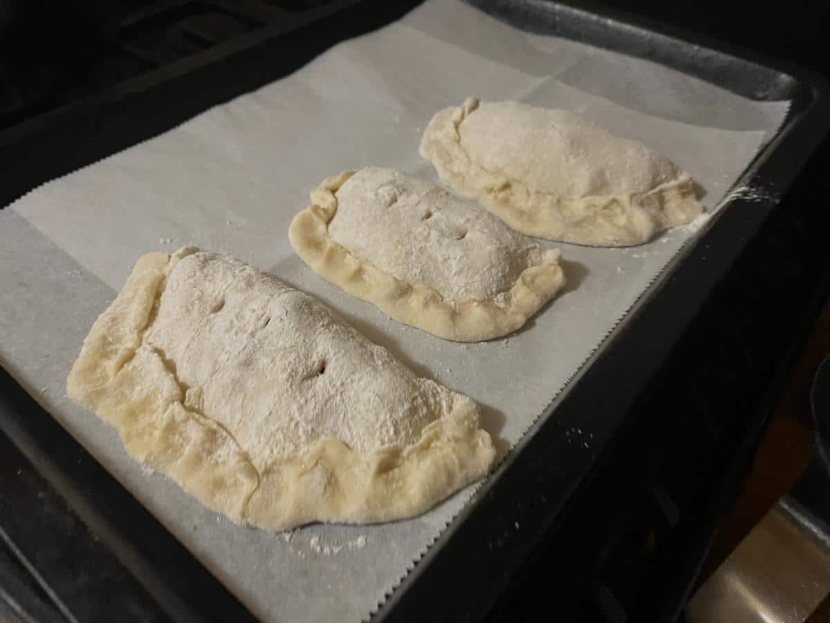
For this image, determine the depth of the pastry dough near (x=269, y=399). 32.0 cm
Pixel (x=361, y=428): less than 50 cm from camera? Write 1 for yes and 0 for no. 1
Give the depth of pixel (x=382, y=419) relative to the camera. 31.6 cm
I want to know how far pixel (x=382, y=419) is from the pastry dough near (x=269, y=399). 4.4 cm
